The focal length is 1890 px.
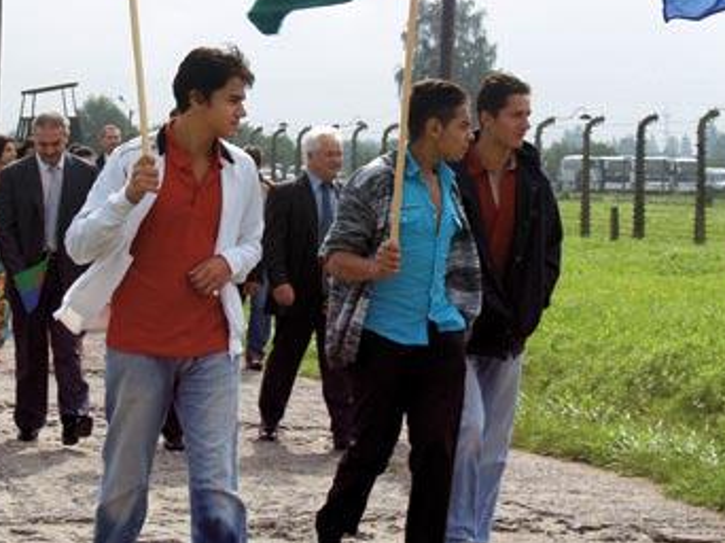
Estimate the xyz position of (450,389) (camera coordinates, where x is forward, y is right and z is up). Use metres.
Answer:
(6.70, 0.31, -0.41)

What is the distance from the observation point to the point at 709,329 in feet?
46.0

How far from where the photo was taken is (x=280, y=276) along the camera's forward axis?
10.9 metres

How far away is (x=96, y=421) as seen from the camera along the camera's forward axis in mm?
12074

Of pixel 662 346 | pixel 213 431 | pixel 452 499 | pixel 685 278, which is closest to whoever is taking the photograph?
pixel 213 431

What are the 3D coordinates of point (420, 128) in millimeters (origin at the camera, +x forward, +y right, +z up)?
(6849, 210, 518)

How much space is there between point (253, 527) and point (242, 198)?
2.51 m

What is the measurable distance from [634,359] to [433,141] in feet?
22.7

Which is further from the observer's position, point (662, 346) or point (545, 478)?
point (662, 346)

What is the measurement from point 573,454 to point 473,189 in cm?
420

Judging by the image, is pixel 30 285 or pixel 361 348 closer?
pixel 361 348

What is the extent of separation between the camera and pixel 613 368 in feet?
44.4

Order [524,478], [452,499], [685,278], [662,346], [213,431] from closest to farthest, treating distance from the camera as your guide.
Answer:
[213,431] < [452,499] < [524,478] < [662,346] < [685,278]

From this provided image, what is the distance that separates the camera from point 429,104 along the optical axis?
6.84 meters

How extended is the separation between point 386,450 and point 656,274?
1429 centimetres

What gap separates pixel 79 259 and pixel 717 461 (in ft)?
17.2

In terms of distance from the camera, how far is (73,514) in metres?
8.41

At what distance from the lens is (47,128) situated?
36.6ft

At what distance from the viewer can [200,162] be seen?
617 centimetres

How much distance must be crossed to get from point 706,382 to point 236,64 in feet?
22.5

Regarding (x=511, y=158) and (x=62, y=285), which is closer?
(x=511, y=158)

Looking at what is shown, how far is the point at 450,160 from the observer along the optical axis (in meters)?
6.89

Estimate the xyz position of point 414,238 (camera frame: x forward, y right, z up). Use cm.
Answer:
(673, 18, 12)
